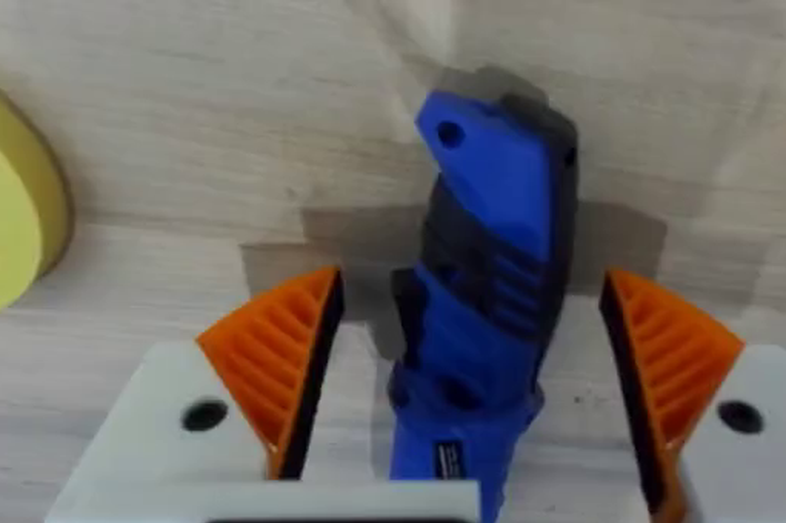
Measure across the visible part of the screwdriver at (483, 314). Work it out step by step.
Physical size ≈ 5.5 cm
Endpoints: (395, 300), (556, 326)
Size in the image = sqrt((556 - 395)^2 + (326 - 300)^2) = 163 px
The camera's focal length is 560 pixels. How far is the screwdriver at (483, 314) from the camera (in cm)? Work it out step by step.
Depth = focal length * physical size / size in the image = 560 * 5.5 / 163 = 18.9 cm
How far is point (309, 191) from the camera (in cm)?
19.3
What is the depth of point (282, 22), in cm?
16.6
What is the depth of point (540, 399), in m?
0.217
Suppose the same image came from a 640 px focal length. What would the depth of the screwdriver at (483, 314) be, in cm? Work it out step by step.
Depth = focal length * physical size / size in the image = 640 * 5.5 / 163 = 21.6 cm
